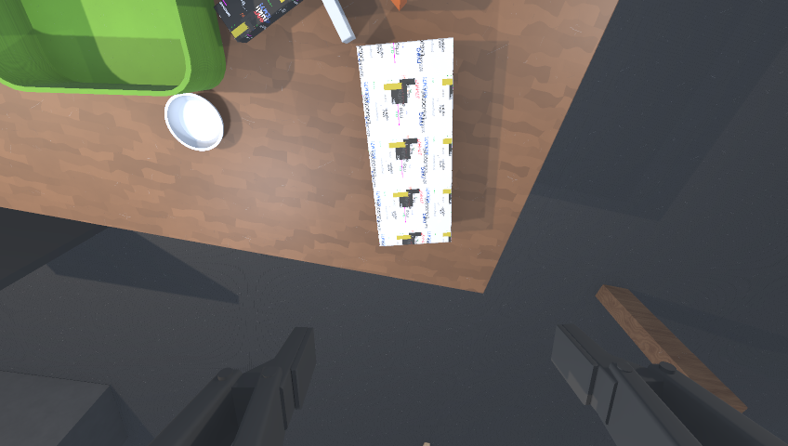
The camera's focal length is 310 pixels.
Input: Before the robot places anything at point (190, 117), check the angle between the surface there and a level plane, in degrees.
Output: 0
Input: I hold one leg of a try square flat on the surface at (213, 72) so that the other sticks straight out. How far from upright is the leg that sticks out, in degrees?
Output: 90
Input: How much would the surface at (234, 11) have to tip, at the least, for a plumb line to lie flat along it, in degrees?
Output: 90
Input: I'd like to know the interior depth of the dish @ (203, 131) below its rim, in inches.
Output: 0.5
